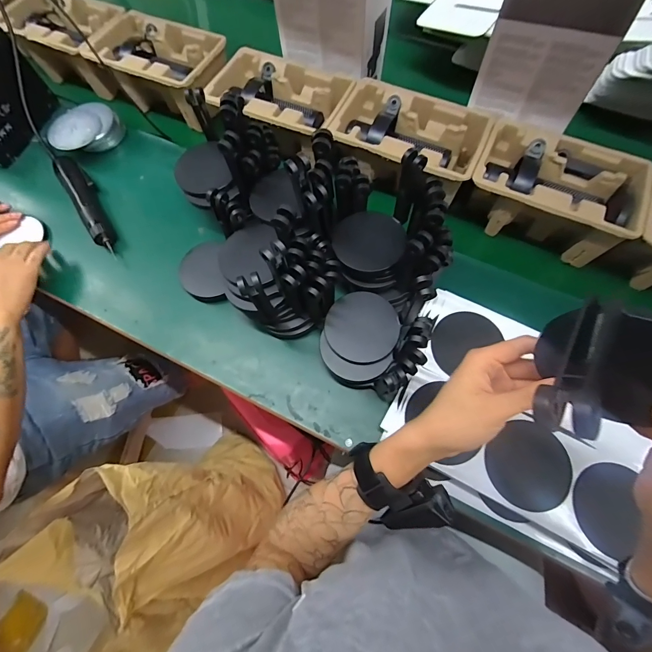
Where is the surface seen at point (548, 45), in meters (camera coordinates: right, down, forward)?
(0.285, -0.359, 0.434)

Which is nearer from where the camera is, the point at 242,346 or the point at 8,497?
the point at 242,346

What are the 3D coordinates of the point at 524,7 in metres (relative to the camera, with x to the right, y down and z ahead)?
(0.258, -0.413, 0.439)

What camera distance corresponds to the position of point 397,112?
55.0 cm

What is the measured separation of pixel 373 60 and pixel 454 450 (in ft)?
2.15

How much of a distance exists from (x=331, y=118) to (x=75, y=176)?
0.44 metres

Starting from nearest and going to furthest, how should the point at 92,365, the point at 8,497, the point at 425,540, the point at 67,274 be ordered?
the point at 425,540, the point at 67,274, the point at 8,497, the point at 92,365

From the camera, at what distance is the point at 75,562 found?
0.68m

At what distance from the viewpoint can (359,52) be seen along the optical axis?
1.804 ft

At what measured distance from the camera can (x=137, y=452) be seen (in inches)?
41.42

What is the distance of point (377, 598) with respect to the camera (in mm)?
256

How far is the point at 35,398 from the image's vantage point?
2.142ft

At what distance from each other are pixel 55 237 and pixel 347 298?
0.52 metres

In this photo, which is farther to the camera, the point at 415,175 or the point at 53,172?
the point at 53,172

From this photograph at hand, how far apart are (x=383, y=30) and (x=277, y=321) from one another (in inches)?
21.20

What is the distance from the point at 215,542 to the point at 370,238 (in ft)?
2.34

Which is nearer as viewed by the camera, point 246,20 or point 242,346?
point 242,346

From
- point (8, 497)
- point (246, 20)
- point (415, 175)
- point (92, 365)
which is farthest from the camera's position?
point (246, 20)

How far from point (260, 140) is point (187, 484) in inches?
26.64

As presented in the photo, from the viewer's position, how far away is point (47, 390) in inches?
26.21

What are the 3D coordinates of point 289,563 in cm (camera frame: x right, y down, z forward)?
(-3.5, 22.9, 35.4)

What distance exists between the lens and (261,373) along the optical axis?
1.687ft

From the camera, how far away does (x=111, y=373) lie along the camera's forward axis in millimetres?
771
